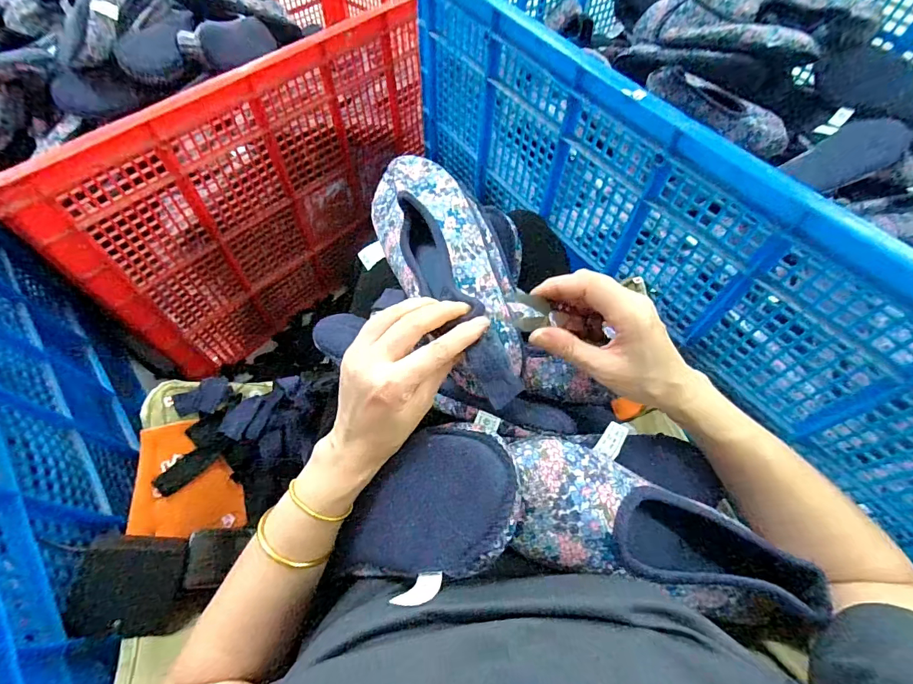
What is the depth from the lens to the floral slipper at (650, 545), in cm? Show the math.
Edge pixels: (522, 488), (826, 590)
Physical size parallel to the image plane ≈ 22.5 cm
Size in pixels = sqrt((826 - 522)^2 + (590 - 488)^2) = 321 px
Focal length ≈ 430 px
Distance = focal length * physical size / size in pixels = 430 * 22.5 / 321 = 30.1 cm
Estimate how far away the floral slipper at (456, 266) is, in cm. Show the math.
Edge pixels: (389, 163), (522, 392)
Physical size parallel to the image plane ≈ 23.2 cm
Size in pixels = sqrt((522 - 389)^2 + (392 - 163)^2) = 265 px
Distance = focal length * physical size / size in pixels = 430 * 23.2 / 265 = 37.6 cm
